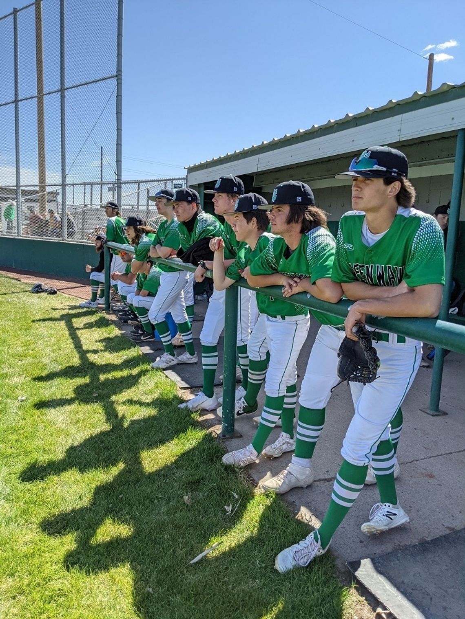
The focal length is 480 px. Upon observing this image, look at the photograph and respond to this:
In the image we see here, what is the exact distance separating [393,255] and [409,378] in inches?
21.0

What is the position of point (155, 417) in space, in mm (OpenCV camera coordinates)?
(-618, 866, 3859)

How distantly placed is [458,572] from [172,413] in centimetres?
233

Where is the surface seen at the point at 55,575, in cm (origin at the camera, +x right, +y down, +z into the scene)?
(-78, 118, 212)

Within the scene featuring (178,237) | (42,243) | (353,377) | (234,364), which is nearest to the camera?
(353,377)

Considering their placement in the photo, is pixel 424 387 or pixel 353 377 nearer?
pixel 353 377

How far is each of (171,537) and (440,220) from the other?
15.4 feet

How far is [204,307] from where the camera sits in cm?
904

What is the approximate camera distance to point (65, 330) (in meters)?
6.86

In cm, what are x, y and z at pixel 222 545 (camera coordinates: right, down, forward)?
(-5, 114, 231)

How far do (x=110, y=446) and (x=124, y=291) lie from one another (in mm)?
4067

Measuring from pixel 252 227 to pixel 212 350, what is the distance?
1.27m

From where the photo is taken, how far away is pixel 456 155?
3.80m

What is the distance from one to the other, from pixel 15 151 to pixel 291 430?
14862mm

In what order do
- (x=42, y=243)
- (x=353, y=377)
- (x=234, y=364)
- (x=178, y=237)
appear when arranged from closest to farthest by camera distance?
1. (x=353, y=377)
2. (x=234, y=364)
3. (x=178, y=237)
4. (x=42, y=243)

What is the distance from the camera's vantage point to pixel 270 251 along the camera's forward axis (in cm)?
280

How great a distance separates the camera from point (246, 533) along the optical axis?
94.1 inches

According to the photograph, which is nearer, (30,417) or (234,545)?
(234,545)

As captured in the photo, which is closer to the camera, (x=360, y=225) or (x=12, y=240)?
(x=360, y=225)

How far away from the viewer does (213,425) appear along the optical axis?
3723 mm

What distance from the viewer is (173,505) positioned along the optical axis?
2.64m

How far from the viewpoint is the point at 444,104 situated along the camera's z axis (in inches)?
154

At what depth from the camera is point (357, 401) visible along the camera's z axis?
2.34 m
